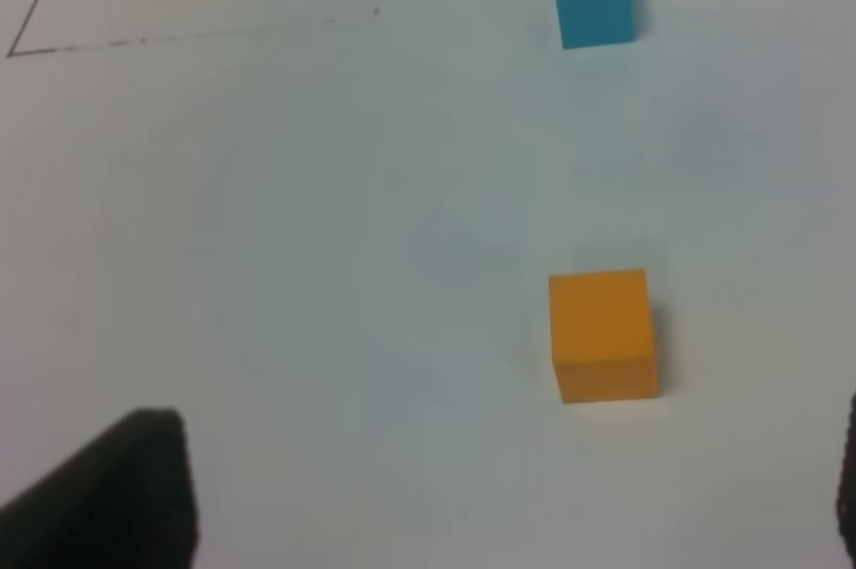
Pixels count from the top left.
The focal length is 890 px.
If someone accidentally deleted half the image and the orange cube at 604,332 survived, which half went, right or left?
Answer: Left.
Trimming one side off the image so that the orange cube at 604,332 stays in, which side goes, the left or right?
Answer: Left.
